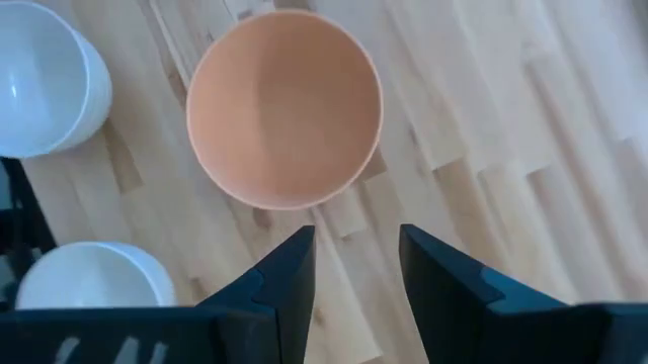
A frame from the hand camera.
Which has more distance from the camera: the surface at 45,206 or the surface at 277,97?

surface at 45,206

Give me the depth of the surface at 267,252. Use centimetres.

38.5

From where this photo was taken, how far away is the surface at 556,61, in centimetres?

35.3

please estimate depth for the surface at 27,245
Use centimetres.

39.4

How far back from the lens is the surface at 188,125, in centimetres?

25.0

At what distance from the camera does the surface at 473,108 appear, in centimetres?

36.2

